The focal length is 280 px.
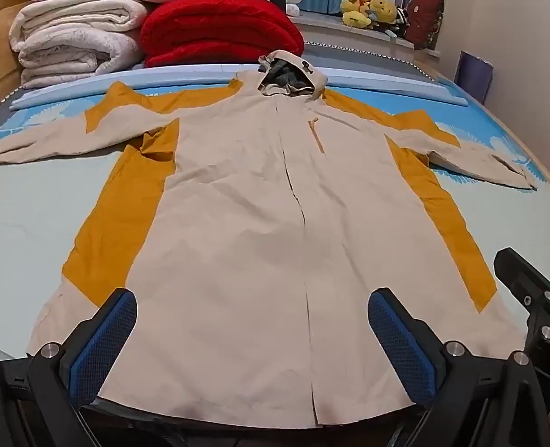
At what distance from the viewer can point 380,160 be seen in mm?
509

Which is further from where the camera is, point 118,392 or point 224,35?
point 224,35

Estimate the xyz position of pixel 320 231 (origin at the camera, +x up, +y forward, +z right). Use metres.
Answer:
(-0.010, 0.352, 0.058)

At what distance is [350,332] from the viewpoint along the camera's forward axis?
0.891ft

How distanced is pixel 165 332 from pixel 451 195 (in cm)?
53.6

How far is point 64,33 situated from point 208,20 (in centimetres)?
52.8

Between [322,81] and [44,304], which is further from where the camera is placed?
[322,81]

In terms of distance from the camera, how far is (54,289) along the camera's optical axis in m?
0.256

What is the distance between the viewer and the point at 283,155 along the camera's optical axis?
1.540 ft

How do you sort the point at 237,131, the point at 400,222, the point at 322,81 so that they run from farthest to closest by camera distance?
the point at 322,81 → the point at 237,131 → the point at 400,222

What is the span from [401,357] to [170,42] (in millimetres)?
990

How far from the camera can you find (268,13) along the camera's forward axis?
2.316 feet

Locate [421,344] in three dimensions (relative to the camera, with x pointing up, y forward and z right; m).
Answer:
(-0.039, 0.074, 0.047)

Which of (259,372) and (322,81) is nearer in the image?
(259,372)

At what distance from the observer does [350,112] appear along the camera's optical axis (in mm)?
652

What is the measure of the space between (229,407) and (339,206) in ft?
0.967

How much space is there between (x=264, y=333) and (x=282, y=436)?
11.2 cm

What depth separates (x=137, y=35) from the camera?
28.44 inches

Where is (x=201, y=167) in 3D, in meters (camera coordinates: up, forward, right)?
(0.083, 0.402, -0.110)

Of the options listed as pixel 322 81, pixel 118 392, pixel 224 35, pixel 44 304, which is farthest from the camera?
pixel 224 35

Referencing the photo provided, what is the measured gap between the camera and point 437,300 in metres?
0.302

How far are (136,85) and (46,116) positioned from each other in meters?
0.292

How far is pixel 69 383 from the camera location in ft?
0.172
